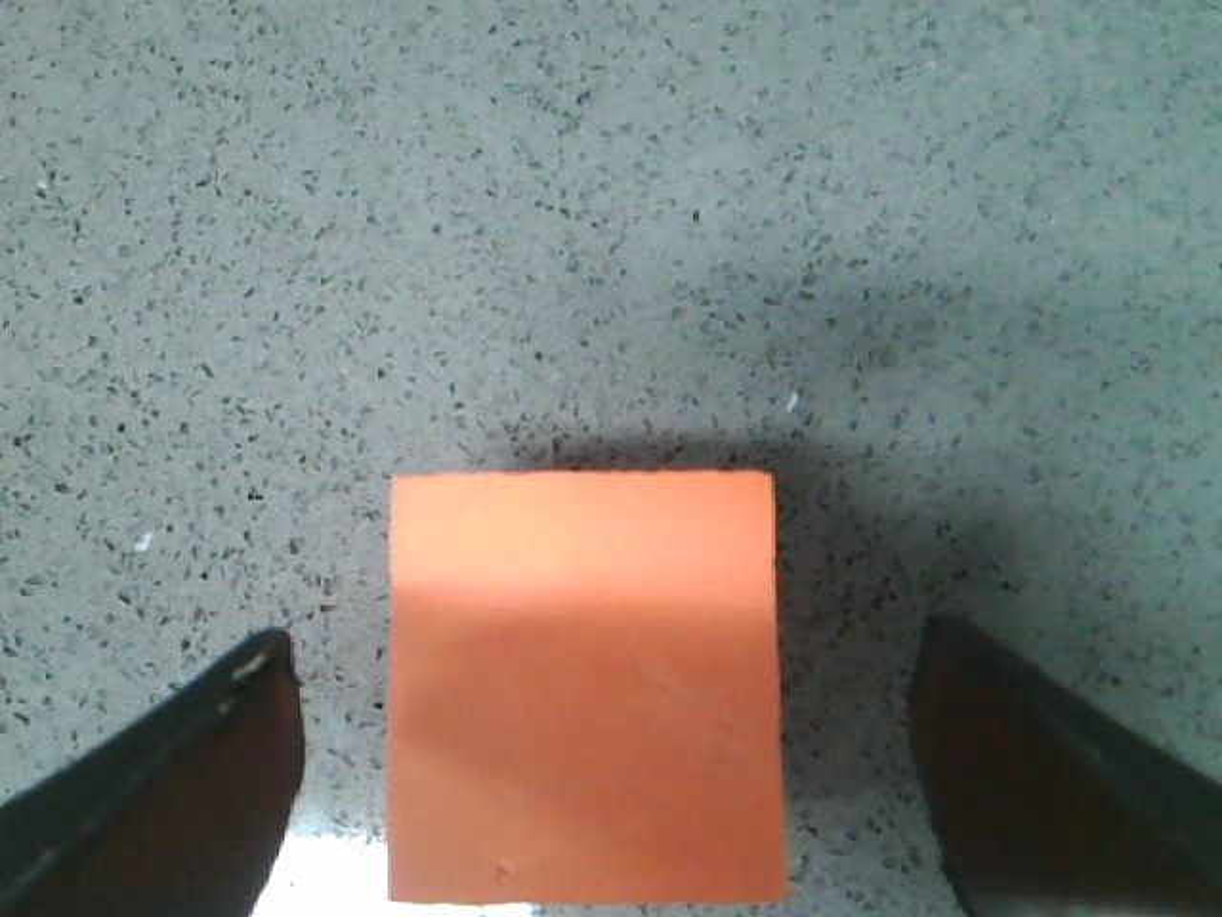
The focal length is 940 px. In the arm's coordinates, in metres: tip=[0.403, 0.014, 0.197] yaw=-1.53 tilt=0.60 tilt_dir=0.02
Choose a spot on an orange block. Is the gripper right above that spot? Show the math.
Orange block: pixel (587, 682)
Spot straight below the gripper: (625, 690)
Gap right in the image ≈ -0.006 m
Gap up in the image ≈ 0.001 m
Image right, in the arm's axes = (cos(yaw), sin(yaw)) = (cos(-1.53), sin(-1.53)) = (0.041, -0.999)
Image up, in the arm's axes = (-sin(yaw), cos(yaw)) = (0.999, 0.041)
Move = gap right × image right + gap up × image up = -0.006 × (0.041, -0.999) + 0.001 × (0.999, 0.041) = (0.001, 0.006) m
Target = tip + move = (0.403, 0.014) + (0.001, 0.006) = (0.404, 0.020) m
Length of the move = √(0.001² + 0.006²) = 0.006 m
Lined up (within 0.02 m)? 0.006 < 0.02, so yes
